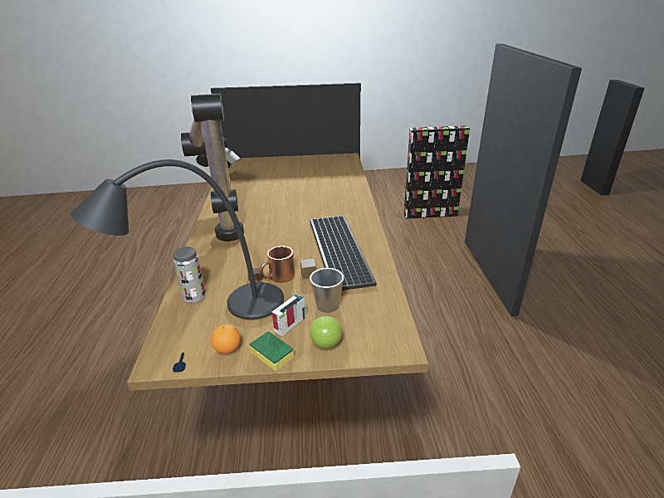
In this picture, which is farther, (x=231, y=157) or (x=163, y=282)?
(x=163, y=282)

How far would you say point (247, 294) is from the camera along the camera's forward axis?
4.008 feet

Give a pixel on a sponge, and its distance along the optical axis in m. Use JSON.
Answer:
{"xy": [271, 350], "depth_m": 1.018}

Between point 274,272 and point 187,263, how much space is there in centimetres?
24.8

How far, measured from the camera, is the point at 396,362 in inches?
40.04

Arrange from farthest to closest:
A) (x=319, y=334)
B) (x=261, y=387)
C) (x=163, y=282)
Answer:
(x=163, y=282), (x=261, y=387), (x=319, y=334)

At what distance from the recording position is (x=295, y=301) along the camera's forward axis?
43.66 inches

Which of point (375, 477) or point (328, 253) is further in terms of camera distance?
point (328, 253)

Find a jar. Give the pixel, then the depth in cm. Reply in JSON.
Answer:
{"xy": [189, 274], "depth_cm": 116.8}

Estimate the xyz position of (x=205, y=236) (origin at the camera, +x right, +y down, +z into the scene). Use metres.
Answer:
(-0.443, -0.042, 1.540)

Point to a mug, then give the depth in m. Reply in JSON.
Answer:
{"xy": [280, 266], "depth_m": 1.265}

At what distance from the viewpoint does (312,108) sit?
212.0cm

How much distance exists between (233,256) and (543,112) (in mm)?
1449

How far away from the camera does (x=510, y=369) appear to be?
6.549 ft

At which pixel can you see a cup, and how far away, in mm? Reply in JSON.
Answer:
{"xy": [329, 294], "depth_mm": 1130}

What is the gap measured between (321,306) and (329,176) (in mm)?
958

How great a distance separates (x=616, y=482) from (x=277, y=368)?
53.53 inches

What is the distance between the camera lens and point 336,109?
2132 millimetres

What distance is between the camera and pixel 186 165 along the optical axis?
944 mm

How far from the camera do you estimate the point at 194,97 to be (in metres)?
1.238

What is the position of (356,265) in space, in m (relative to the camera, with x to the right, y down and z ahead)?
(0.074, 0.049, 1.336)
